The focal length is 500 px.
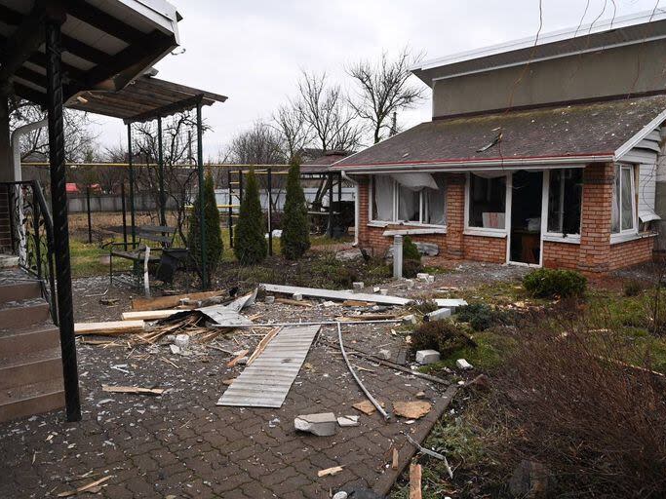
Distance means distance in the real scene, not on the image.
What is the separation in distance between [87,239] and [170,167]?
27.4 feet

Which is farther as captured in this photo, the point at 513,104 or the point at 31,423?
the point at 513,104

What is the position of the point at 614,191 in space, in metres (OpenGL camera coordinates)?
(5.86, 1.21, -10.35)

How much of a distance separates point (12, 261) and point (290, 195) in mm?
8458

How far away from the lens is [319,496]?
10.0 ft

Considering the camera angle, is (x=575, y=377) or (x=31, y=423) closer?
(x=575, y=377)

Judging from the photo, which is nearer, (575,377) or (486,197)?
(575,377)

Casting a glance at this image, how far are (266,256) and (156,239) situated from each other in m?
4.38

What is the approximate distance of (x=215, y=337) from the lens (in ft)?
20.3

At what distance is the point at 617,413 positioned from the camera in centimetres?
247

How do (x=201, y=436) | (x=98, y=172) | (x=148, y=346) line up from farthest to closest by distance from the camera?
(x=98, y=172) → (x=148, y=346) → (x=201, y=436)

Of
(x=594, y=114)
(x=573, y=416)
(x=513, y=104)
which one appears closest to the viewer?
(x=573, y=416)

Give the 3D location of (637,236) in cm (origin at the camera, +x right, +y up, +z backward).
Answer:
(672, 29, -1099)

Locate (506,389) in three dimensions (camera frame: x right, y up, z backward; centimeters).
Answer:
(130, -104, -373)

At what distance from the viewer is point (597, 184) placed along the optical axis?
32.7 ft

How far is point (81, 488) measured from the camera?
3.05 m

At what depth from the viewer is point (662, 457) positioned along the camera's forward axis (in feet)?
7.55

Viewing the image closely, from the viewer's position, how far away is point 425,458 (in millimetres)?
3545

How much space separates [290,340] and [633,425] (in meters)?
4.19

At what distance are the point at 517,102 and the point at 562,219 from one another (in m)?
4.31

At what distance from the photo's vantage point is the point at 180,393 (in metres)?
4.55

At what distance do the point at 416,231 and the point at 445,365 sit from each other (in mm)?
8325

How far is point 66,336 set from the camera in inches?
149
